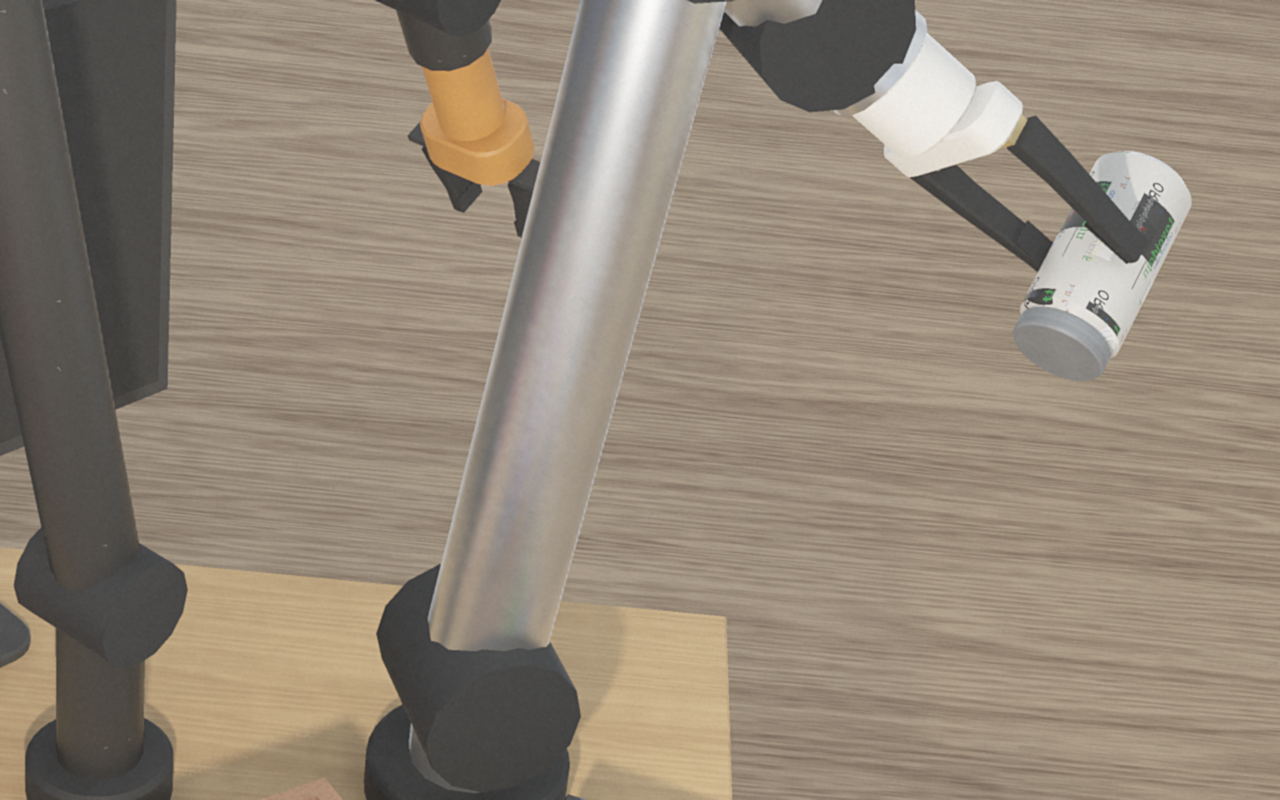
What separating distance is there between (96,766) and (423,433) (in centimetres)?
175.8

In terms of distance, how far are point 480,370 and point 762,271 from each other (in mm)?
518

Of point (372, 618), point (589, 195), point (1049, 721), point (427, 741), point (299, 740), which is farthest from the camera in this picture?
point (1049, 721)

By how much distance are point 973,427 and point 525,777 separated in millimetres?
1969

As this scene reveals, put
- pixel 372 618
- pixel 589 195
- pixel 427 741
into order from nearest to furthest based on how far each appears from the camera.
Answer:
pixel 589 195 < pixel 427 741 < pixel 372 618

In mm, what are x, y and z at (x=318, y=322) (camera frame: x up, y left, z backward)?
(105, 436, -3663)

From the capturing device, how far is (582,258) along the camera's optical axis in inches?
61.36

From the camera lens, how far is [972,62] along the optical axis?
180.64 inches

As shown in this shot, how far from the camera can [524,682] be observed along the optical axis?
1.698m

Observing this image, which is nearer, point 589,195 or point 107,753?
point 589,195

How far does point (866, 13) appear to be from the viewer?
161.3 centimetres

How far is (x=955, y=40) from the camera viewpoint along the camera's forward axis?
4.654m

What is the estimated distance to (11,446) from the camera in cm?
188.6

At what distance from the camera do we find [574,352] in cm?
159.0

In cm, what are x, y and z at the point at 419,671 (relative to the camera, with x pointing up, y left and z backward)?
(-17.2, 14.0, -171.5)

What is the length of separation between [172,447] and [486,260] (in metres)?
0.651

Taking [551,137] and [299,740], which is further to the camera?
[299,740]

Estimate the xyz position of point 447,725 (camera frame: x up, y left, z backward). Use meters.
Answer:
(-0.204, 0.121, -1.694)

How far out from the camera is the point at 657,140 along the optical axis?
1.526 metres

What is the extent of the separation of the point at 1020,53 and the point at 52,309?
333.9 centimetres

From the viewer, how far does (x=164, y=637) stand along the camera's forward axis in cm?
168.8

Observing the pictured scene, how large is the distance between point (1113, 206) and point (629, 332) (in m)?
0.328
